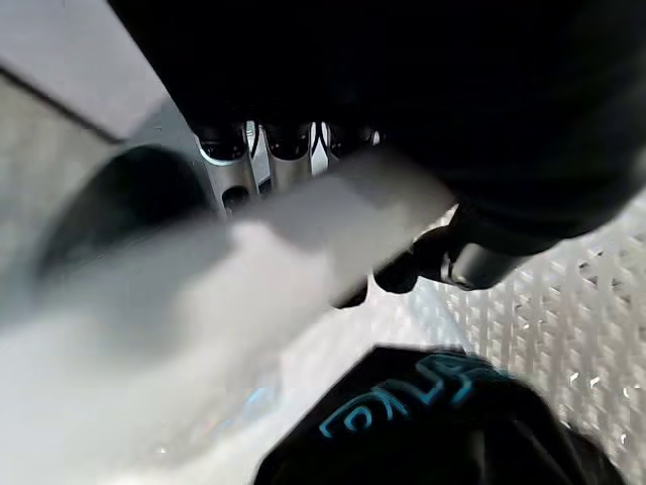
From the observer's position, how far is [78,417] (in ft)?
0.197

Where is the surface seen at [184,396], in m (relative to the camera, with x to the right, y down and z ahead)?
(-0.030, 0.028, 0.066)

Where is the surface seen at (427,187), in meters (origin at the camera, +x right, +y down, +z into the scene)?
(0.026, -0.020, 0.086)

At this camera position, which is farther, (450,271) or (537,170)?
(450,271)

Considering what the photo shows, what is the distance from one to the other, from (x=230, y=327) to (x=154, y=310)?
0.015 metres

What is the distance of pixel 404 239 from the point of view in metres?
0.088

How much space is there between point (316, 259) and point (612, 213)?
0.209ft

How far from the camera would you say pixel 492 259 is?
0.118 metres

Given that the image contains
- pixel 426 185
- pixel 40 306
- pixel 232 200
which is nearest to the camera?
pixel 40 306

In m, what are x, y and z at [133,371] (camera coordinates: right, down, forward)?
(-0.039, 0.022, 0.063)

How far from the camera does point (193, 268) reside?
0.224 ft

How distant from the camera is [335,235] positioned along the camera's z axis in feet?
0.259

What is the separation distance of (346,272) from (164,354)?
4.4cm

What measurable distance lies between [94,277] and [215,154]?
0.060 meters

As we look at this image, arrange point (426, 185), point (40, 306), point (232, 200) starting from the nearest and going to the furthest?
point (40, 306) → point (426, 185) → point (232, 200)

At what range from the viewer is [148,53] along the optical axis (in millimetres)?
77

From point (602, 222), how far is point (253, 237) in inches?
3.00

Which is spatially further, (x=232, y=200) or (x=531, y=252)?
(x=232, y=200)

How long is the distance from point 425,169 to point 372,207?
0.017 metres

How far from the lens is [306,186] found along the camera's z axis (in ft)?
0.259

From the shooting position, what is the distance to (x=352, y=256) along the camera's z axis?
3.22 inches

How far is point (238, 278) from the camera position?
0.231ft
